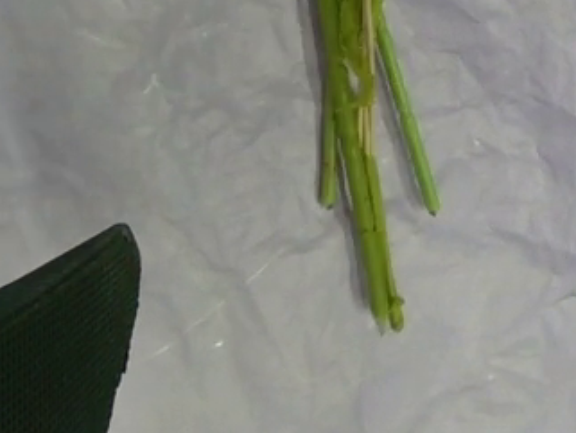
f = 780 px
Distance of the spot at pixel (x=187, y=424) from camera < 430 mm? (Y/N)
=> Y
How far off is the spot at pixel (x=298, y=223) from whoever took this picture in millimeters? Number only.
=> 261
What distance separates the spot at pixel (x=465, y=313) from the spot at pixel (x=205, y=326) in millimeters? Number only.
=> 105
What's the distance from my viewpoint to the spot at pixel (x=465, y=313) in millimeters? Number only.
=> 300
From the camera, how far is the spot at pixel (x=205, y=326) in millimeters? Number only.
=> 253
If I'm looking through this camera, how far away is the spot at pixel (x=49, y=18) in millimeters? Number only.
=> 212
